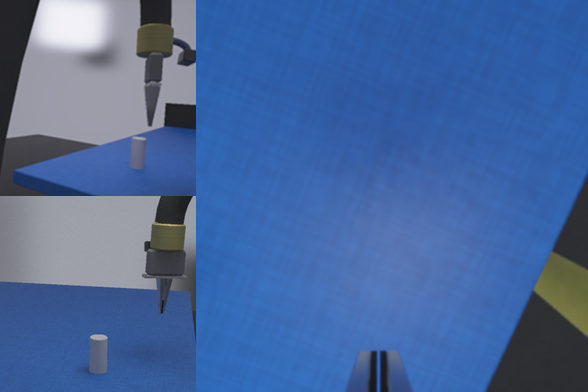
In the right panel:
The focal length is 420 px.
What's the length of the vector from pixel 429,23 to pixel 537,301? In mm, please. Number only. 1113
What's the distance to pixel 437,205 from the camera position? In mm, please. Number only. 251
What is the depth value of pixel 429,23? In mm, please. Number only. 244
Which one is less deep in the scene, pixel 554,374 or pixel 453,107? pixel 453,107
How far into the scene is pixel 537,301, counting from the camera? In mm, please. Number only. 1205
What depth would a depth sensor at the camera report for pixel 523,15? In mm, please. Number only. 244
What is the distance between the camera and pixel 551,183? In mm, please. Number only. 250
